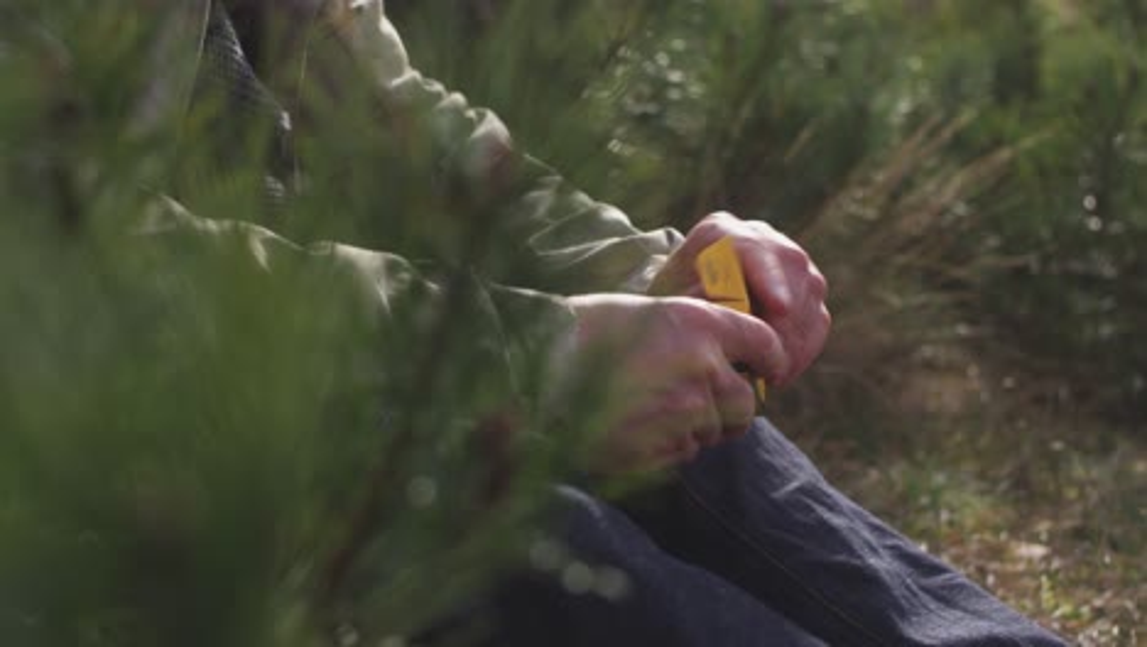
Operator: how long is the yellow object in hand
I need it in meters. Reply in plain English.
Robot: Probably 0.10 m.
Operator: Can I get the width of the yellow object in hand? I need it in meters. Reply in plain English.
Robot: Looks like 0.02 m.
